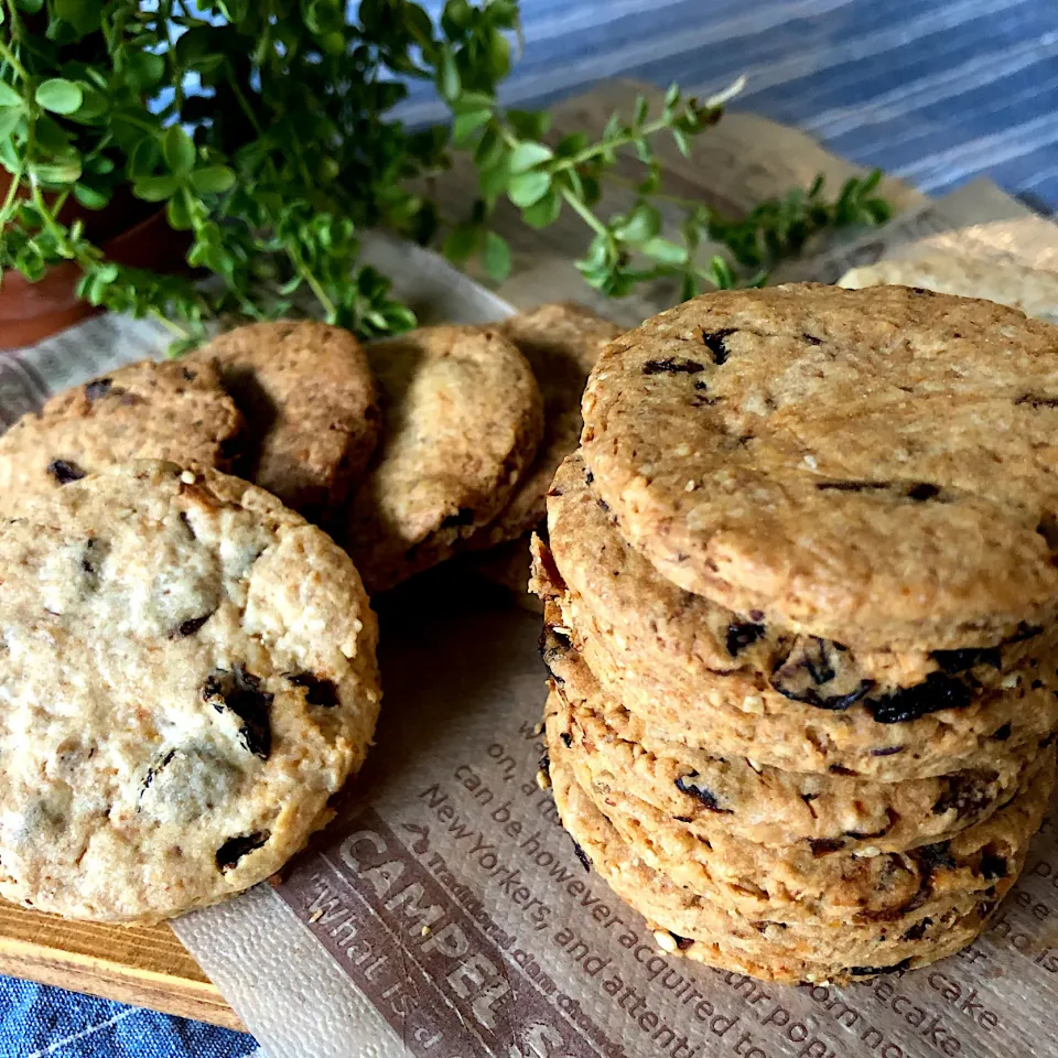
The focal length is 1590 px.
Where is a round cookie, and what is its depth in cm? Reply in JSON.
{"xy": [765, 788], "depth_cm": 19.1}
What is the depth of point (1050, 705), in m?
0.184
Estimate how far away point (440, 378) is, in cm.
25.9
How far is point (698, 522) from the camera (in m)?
0.177
